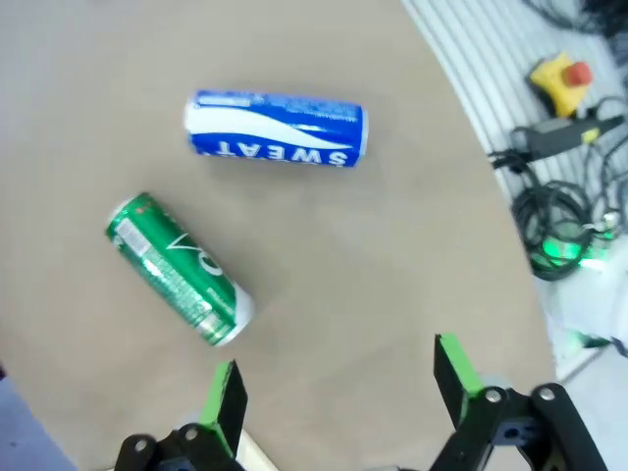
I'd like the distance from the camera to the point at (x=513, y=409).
Depth: 8.8 centimetres.
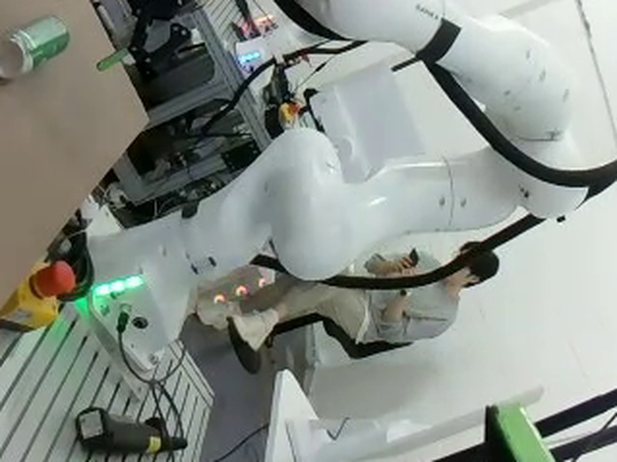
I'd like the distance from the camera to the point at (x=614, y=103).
Depth: 419.8 centimetres.
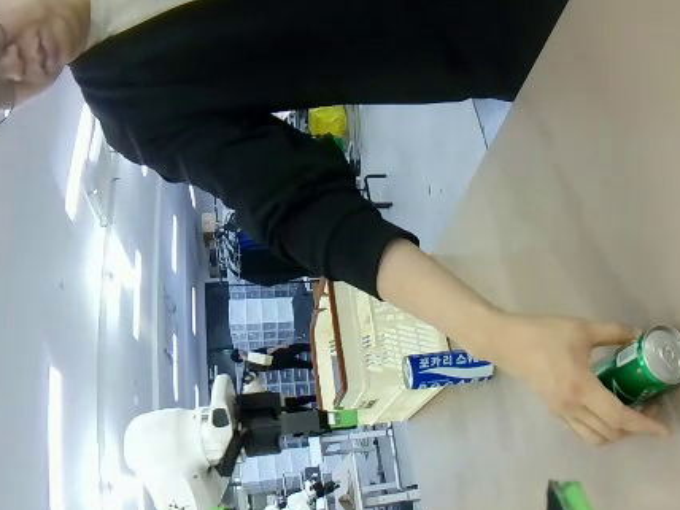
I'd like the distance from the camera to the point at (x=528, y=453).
Depth: 71.6 centimetres.
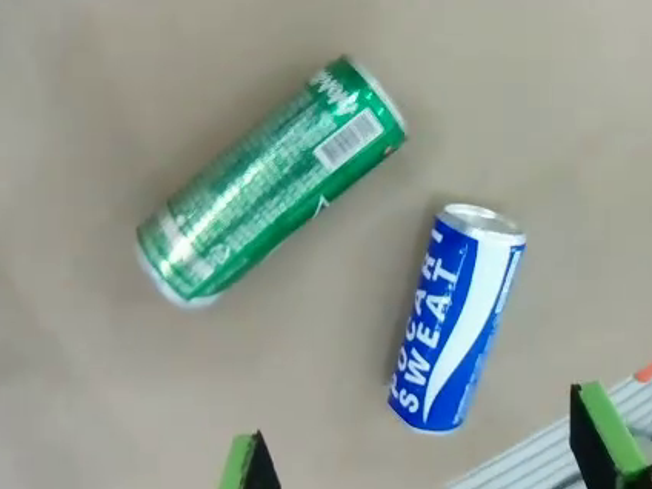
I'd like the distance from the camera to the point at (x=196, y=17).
Depth: 24.8 centimetres.
